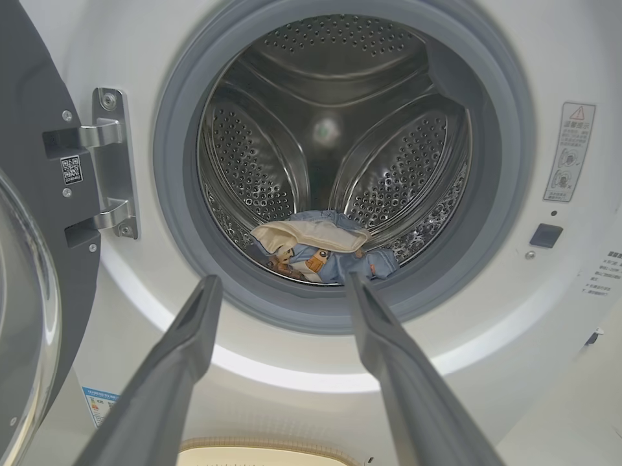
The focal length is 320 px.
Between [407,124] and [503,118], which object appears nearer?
[503,118]

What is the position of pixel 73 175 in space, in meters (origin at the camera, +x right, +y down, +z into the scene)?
(-0.164, -0.040, 0.199)

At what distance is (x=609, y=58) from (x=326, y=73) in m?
0.32

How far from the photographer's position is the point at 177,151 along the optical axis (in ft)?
0.77

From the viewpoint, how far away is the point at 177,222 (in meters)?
0.27

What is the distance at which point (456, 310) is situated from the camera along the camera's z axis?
306 mm

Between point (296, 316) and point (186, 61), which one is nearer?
point (186, 61)

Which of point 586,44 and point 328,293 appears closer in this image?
point 586,44

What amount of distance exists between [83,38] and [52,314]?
18.0 cm

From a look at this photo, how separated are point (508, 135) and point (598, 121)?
5.9 centimetres

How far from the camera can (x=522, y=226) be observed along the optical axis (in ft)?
0.87

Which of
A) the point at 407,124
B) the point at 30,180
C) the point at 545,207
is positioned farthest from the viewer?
the point at 407,124

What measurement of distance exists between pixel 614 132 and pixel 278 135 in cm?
39.8

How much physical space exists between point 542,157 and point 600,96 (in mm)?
50

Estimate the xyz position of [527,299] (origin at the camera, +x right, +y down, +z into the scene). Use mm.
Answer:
(189, 58, 293)

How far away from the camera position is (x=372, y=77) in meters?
0.45

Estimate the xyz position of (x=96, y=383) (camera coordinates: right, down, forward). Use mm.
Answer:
(-260, 185, 357)

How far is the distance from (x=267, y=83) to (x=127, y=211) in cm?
30.8

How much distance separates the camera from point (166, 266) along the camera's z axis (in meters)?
0.29

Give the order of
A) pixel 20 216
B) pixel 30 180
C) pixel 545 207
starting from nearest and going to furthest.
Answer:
pixel 20 216 < pixel 30 180 < pixel 545 207

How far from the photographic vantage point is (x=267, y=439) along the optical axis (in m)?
0.36

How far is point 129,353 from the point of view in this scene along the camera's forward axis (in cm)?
32.7

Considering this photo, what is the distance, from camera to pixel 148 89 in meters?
0.21
